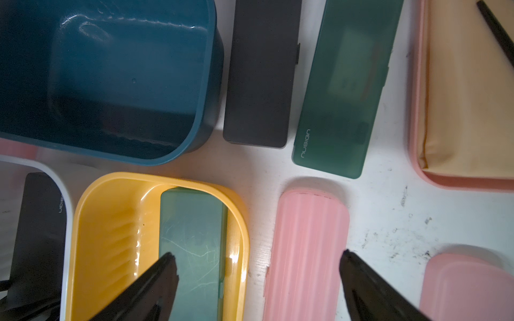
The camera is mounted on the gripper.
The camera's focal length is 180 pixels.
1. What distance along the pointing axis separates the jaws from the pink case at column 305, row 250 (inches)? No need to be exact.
3 inches
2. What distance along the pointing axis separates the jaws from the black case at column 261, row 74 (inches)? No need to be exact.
5 inches
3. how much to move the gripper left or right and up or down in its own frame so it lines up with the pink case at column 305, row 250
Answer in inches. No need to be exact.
Right: 2 inches / down: 3 inches
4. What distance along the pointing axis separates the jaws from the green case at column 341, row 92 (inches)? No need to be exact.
5 inches
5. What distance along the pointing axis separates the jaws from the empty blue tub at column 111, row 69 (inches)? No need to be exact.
7 inches
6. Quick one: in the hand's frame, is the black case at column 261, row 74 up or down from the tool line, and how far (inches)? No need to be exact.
Up: 3 inches
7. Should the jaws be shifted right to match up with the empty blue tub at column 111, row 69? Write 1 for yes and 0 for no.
0
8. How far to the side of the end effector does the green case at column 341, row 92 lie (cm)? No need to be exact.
Right: 8 centimetres
